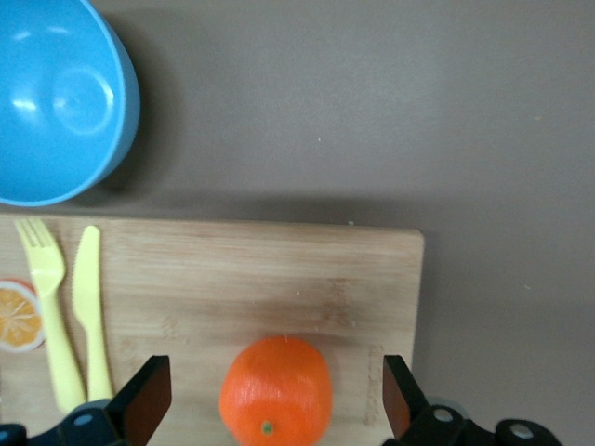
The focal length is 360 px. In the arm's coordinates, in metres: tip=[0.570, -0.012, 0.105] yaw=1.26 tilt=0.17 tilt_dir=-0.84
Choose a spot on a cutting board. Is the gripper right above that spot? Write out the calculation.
Cutting board: pixel (279, 279)
Going straight down, the gripper lands at: (297, 283)
Gap right in the picture ≈ -0.014 m
Gap up in the picture ≈ 0.003 m
Picture right, in the arm's axes = (cos(yaw), sin(yaw)) = (cos(1.26), sin(1.26)) = (0.306, 0.952)
Picture up, in the arm's axes = (-sin(yaw), cos(yaw)) = (-0.952, 0.306)
Move = gap right × picture right + gap up × picture up = -0.014 × (0.306, 0.952) + 0.003 × (-0.952, 0.306) = (-0.007, -0.012) m
Goal = tip + move = (0.570, -0.012) + (-0.007, -0.012) = (0.563, -0.024) m
Distance to move = √((-0.007)² + (-0.012)²) = 0.014 m
Lined up (within 0.02 m)? 0.014 < 0.02, so yes
